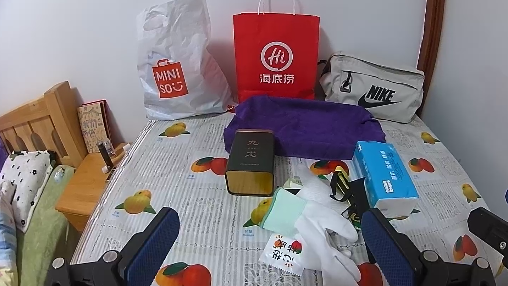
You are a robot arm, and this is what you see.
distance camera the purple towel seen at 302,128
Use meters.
0.550 m

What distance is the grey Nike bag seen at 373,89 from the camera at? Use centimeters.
57.6 cm

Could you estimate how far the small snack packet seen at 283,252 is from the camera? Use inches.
11.4 in

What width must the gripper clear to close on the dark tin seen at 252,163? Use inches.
3.1 in

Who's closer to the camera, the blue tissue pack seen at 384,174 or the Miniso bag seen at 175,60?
the blue tissue pack

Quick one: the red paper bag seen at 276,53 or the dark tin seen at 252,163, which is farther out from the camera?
the red paper bag

